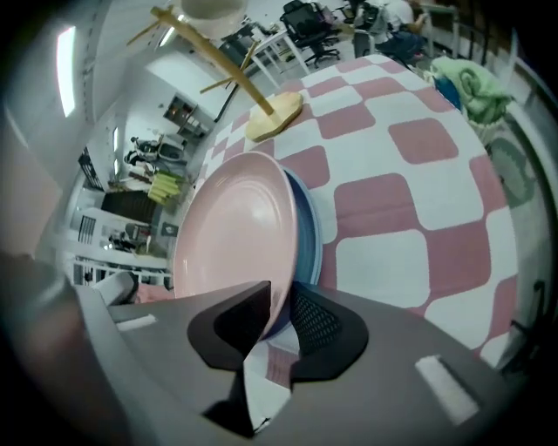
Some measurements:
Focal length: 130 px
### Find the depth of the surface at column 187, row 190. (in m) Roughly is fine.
2.4

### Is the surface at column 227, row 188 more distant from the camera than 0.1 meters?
yes

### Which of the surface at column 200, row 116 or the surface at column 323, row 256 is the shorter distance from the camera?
surface at column 323, row 256

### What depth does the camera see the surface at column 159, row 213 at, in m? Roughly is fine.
2.7

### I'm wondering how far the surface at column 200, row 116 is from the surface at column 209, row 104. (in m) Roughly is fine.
0.4

